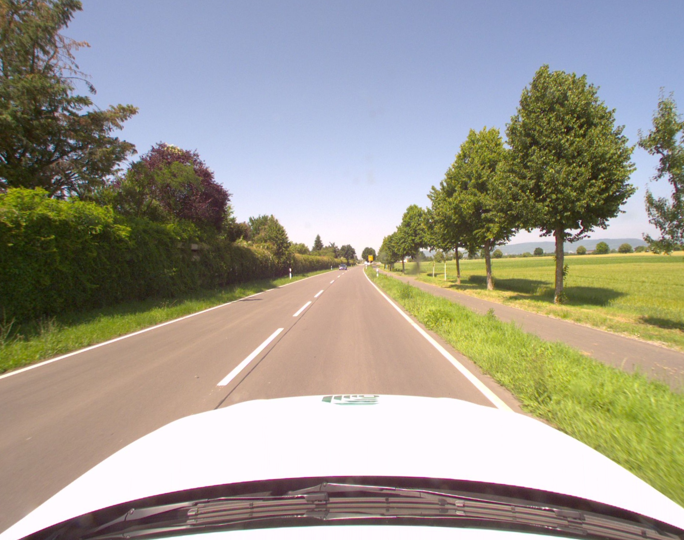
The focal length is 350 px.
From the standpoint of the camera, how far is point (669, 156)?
9.40 m

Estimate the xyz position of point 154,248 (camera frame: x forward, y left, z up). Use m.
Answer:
(13.81, 7.30, 0.83)

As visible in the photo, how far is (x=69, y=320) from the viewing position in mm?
8898

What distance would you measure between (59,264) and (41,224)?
1.05 m

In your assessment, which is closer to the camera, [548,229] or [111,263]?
[111,263]

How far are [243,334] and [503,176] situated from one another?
14465mm

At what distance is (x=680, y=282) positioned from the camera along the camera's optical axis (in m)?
23.4

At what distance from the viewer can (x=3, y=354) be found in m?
5.79

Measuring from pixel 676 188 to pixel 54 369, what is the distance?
14798 mm

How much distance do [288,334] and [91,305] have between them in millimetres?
6584

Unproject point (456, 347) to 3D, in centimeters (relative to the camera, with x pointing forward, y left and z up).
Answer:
(622, -200, -133)

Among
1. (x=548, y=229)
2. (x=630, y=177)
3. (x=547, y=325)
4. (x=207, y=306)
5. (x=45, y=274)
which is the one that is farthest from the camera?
(x=548, y=229)

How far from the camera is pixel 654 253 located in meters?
10.5

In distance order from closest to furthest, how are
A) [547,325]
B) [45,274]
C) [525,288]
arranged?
1. [45,274]
2. [547,325]
3. [525,288]

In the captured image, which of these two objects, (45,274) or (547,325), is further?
(547,325)

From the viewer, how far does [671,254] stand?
33.5 ft

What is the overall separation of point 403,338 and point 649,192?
1023 centimetres

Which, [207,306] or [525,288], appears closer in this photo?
[207,306]

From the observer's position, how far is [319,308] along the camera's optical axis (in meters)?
12.5

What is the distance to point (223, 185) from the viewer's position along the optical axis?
20.2 m

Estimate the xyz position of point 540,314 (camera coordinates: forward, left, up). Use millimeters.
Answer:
(13526, -7613, -1681)

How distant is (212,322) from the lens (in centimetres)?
975

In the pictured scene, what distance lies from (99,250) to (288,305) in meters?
6.28
